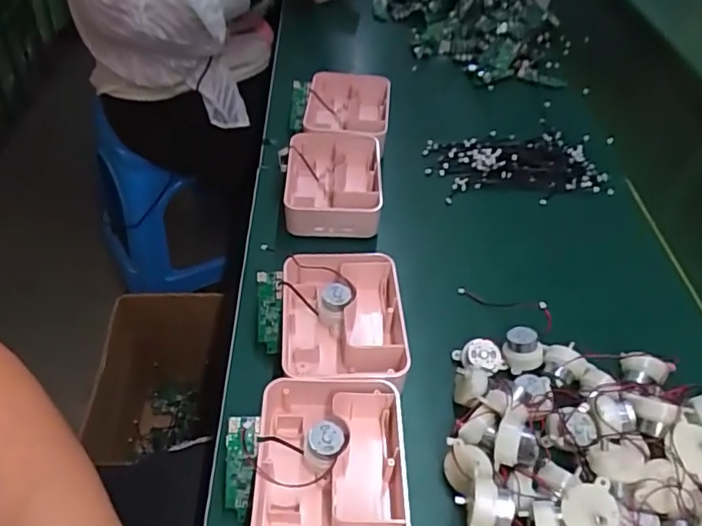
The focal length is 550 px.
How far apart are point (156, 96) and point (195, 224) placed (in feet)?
1.006

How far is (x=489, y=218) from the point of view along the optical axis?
0.615 m

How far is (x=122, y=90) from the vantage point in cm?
95.2

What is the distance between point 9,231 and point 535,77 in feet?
4.514

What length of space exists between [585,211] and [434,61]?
33.8 centimetres

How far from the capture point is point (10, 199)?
57.53 inches

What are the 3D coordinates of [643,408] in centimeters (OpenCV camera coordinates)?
(20.6, 10.3, 39.7)

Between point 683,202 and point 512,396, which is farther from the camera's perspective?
point 683,202

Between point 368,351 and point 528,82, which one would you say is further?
point 528,82

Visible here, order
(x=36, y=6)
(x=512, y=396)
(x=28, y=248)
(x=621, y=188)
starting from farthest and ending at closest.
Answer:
(x=36, y=6)
(x=28, y=248)
(x=621, y=188)
(x=512, y=396)

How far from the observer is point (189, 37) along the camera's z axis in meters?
0.837

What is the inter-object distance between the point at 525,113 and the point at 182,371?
84.0cm

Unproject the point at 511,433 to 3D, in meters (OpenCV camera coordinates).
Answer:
(0.109, 0.116, 0.378)

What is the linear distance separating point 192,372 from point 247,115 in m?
0.548

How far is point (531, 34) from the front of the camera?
0.830 metres

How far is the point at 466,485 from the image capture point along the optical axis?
37.6cm

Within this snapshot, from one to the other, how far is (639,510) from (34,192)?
1.606 metres

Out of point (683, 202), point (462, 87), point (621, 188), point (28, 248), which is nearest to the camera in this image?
point (621, 188)

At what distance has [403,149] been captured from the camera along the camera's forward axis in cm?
64.3

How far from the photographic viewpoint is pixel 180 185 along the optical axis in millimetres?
1092

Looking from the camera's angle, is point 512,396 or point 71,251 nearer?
point 512,396

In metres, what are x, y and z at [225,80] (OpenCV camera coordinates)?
(-0.219, -0.318, 0.954)

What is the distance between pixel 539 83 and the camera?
768 mm
